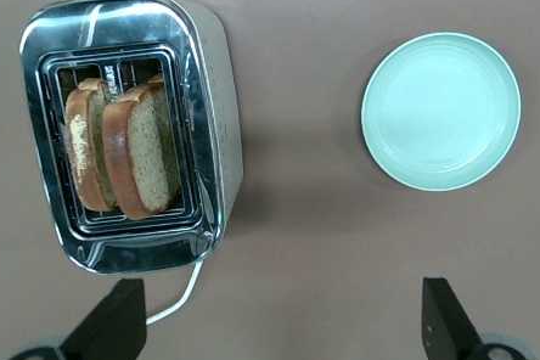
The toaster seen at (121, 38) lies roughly twenty-nine centimetres from the fingertips.
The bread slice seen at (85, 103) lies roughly twenty-seven centimetres from the fingertips.
